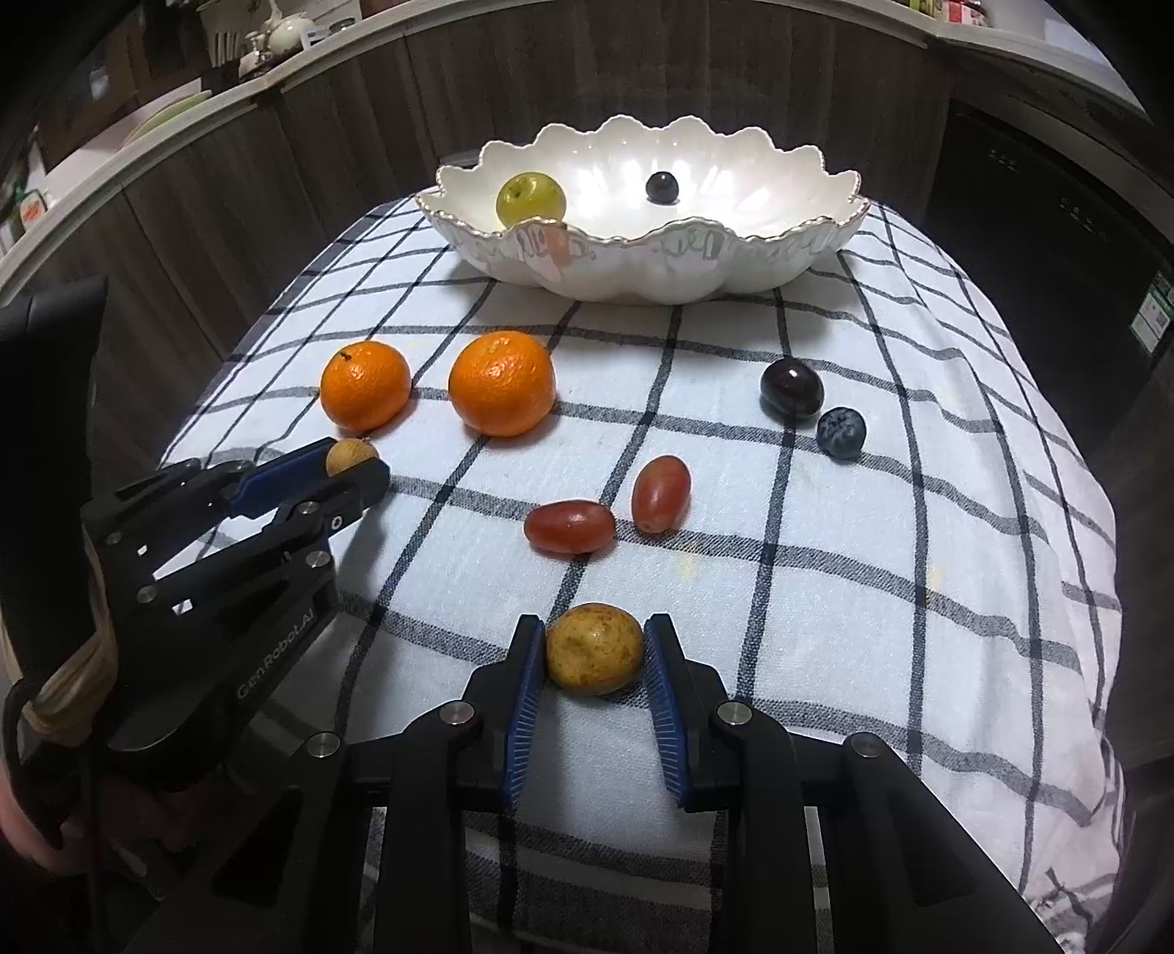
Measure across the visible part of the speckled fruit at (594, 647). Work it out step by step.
True size ≈ 2.5 cm
Edges: (594, 602), (594, 696)
Size in pixels = 696 - 602 = 94 px
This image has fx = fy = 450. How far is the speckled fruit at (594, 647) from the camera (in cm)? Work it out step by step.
Distance from the camera = focal length * true size / size in pixels = 450 * 2.5 / 94 = 12.0 cm
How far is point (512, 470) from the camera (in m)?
0.178
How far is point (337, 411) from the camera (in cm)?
18.1
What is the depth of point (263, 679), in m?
0.077
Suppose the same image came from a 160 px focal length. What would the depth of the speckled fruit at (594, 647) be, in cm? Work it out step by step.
Distance from the camera = focal length * true size / size in pixels = 160 * 2.5 / 94 = 4.3 cm
